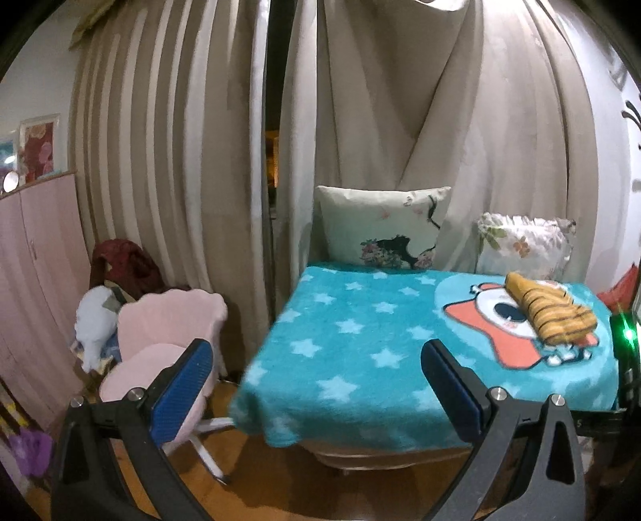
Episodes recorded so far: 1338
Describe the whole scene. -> A bed covered with a teal blanket with stars and a cartoon character stands in front of long beige and striped curtains, with two patterned pillows and a folded yellow striped cloth on it. To the left are a pink chair piled with items and a pinkish cabinet on a wooden floor. Dark gripper jaws with blue pads reach in from the bottom of the view.
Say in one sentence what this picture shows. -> A gripper's view of a bedroom with a small bed under a teal star-patterned blanket, a pink swivel chair beside it and long curtains behind.
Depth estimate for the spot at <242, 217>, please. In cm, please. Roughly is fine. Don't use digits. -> eighty-three centimetres
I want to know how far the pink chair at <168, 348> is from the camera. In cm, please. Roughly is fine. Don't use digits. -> eighty-two centimetres
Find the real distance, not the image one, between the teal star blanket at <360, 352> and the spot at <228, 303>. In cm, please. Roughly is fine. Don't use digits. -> seventy-five centimetres
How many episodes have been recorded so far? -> 1338 episodes
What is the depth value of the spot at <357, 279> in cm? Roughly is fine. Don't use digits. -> seventy centimetres
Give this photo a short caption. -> Bed and pink chair by curtains
